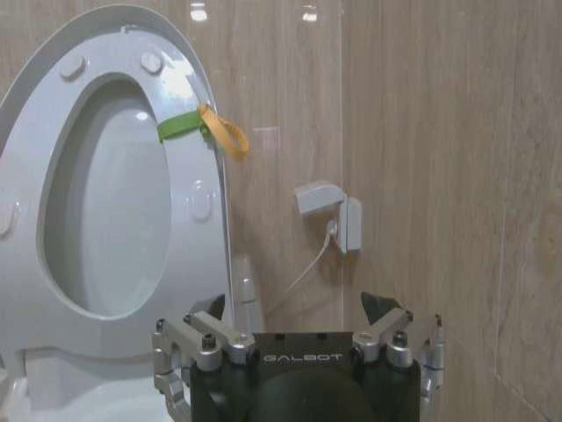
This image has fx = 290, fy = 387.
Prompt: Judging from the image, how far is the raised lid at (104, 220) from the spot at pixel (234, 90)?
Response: roughly 44 cm

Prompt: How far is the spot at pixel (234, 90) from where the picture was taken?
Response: roughly 80 cm

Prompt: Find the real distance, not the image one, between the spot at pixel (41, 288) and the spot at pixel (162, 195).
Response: roughly 20 cm

